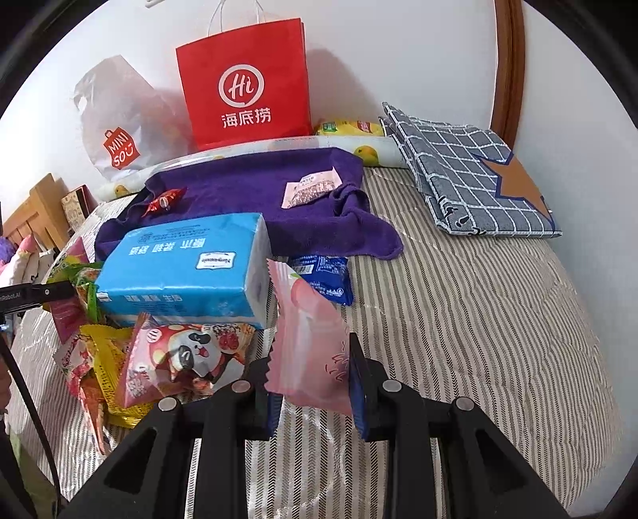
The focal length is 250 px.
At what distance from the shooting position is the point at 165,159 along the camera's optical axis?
15.19 inches

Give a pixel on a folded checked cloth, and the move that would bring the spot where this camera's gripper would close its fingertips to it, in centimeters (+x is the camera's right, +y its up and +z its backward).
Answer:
[471,172], offset (24.6, 20.3, -17.6)

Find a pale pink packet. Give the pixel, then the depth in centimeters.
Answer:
[309,339], 8.7 centimeters

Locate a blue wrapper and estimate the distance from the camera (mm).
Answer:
(323, 276), 199 mm

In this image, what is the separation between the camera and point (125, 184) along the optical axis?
0.369 m

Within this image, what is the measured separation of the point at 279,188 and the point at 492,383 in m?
0.336

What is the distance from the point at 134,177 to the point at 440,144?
589mm

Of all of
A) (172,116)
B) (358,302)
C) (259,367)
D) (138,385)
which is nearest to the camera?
(259,367)

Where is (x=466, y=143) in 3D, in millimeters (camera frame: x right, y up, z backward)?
(290, 256, -351)

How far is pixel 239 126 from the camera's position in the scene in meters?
0.373

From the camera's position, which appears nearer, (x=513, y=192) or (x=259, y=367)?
(x=259, y=367)

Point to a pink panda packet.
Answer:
(184, 355)

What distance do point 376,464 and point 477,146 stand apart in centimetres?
51.3

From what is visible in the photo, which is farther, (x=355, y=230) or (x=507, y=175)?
(x=507, y=175)

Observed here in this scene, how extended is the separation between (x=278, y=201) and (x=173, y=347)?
23.6cm

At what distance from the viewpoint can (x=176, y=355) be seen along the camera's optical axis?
116 mm

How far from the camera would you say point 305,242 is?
230 millimetres

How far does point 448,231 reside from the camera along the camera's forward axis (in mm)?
240

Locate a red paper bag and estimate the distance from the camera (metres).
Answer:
[247, 84], 0.311 metres

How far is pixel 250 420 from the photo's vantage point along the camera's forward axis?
65 mm

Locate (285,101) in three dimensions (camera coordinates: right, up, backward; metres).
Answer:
(-0.050, 0.299, -0.337)

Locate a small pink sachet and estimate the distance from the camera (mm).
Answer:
(311, 188), 285 mm

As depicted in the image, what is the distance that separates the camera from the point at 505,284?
205 mm
